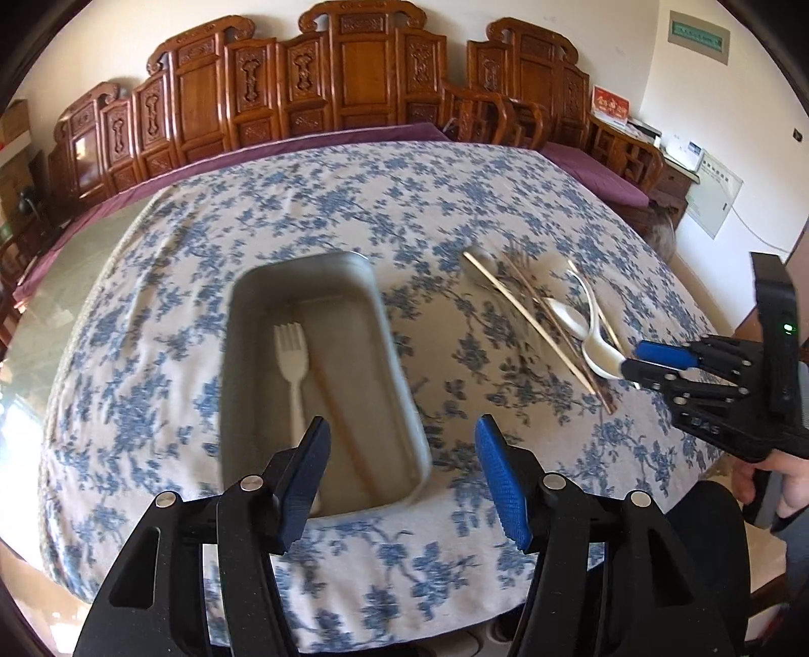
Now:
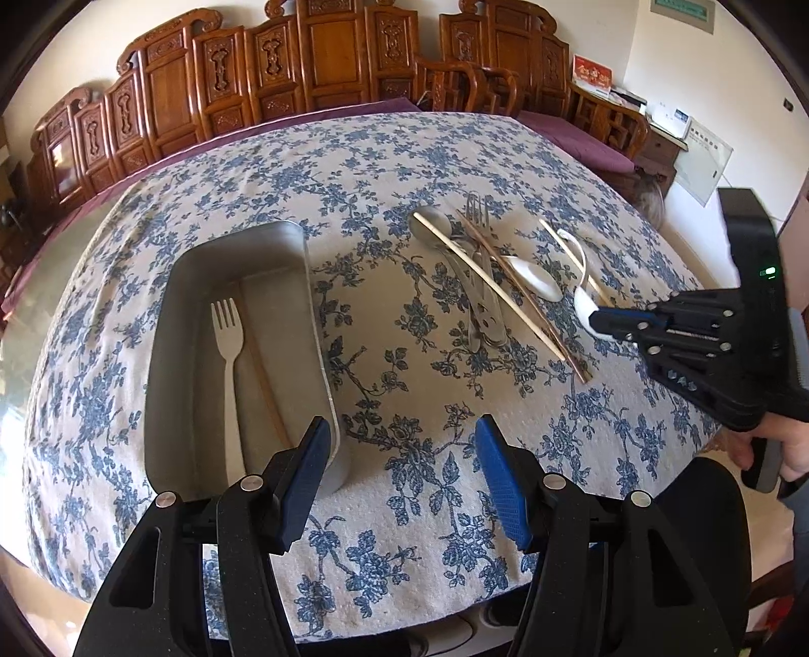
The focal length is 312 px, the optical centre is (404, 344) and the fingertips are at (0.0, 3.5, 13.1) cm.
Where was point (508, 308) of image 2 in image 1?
[547, 346]
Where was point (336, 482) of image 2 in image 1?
[406, 500]
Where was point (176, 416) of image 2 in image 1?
[243, 436]
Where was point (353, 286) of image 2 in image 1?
[411, 319]
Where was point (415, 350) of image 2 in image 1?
[471, 383]
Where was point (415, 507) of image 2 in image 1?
[474, 520]
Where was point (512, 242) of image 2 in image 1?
[548, 284]
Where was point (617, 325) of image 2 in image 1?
[646, 374]
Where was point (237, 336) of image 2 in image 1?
[302, 360]
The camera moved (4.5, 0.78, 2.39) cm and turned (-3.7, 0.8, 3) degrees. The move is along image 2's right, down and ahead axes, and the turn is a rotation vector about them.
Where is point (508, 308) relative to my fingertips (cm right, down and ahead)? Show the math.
Same point in image 1: (547, 346)
Lens distortion: too large to triangulate
Estimated depth ≈ 25.7 cm
Right of the camera ≈ 9.0 cm
Down from the camera ≈ -3.1 cm
Offset = (right, down, depth) − fingertips = (9.0, -3.1, 25.7) − (0.0, 3.5, 13.1) = (9.0, -6.6, 12.6) cm
Between the fingers? no
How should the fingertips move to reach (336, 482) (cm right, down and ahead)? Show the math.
Same point in image 1: (406, 500)
Lens distortion: too large to triangulate
Estimated depth ≈ 16.4 cm
Right of the camera ≈ -3.9 cm
Down from the camera ≈ 8.0 cm
Offset = (right, down, depth) − fingertips = (-3.9, 8.0, 16.4) − (0.0, 3.5, 13.1) = (-3.9, 4.5, 3.3) cm
Between the fingers? no
